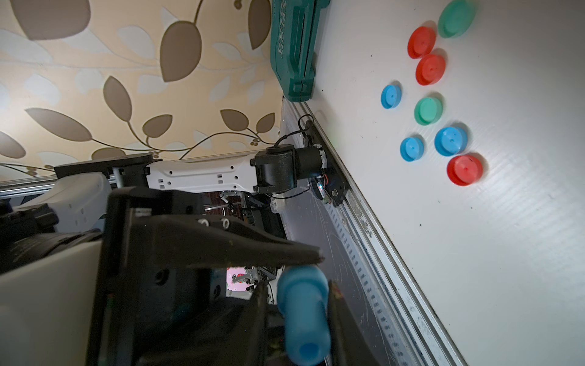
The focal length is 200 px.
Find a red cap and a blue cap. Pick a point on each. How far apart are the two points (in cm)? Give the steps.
Red cap: at (431, 65), depth ≈ 19.4 cm
Blue cap: at (449, 139), depth ≈ 19.0 cm
Offset in the image plane ≈ 6.8 cm
Depth offset = 19.4 − 19.0 = 0.4 cm
Total distance = √(offset in the image plane² + depth offset²) = √(6.8² + 0.4²) = 6.8 cm
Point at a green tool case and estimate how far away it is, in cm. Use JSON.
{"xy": [295, 14], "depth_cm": 36.1}
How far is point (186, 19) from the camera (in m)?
0.45
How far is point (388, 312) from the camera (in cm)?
31.3
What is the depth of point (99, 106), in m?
0.52
